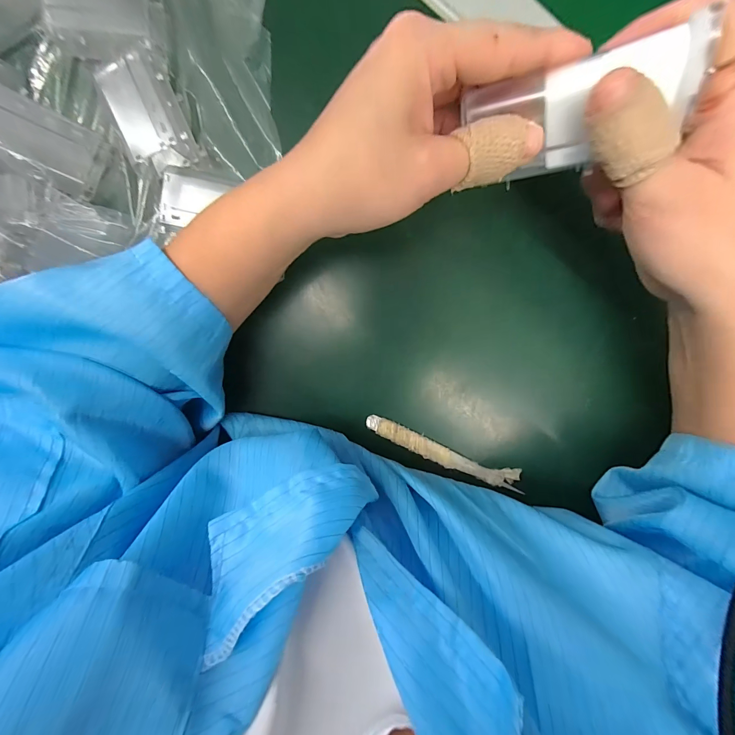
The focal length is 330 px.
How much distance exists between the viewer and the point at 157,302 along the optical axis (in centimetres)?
15.6

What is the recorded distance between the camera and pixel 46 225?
0.623 feet

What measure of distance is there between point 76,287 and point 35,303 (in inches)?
0.92

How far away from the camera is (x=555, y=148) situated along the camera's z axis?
0.500ft

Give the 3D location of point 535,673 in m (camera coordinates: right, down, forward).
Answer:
(0.073, 0.132, 0.144)

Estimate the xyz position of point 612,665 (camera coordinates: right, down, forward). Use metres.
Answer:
(0.113, 0.137, 0.153)

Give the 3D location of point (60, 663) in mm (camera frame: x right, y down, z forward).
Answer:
(-90, 87, 98)

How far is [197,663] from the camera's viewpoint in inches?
4.78

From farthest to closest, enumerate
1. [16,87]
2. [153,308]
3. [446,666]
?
[16,87] → [153,308] → [446,666]

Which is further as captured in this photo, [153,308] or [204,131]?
[204,131]

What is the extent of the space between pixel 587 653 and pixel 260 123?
1.093 ft

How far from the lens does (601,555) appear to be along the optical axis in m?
0.19

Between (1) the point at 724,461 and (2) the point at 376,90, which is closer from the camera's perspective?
(2) the point at 376,90

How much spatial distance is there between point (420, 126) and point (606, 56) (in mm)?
73

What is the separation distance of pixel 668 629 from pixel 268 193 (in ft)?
0.91

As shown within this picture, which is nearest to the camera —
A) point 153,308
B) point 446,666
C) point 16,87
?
point 446,666

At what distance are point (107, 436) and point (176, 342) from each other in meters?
0.06

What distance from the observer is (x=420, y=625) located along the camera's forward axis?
0.431 feet

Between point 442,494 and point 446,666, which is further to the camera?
point 442,494

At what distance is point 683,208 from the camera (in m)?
0.14

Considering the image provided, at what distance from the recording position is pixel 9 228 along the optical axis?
7.60 inches

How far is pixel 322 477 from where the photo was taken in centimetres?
15.4

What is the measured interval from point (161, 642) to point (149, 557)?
0.03m
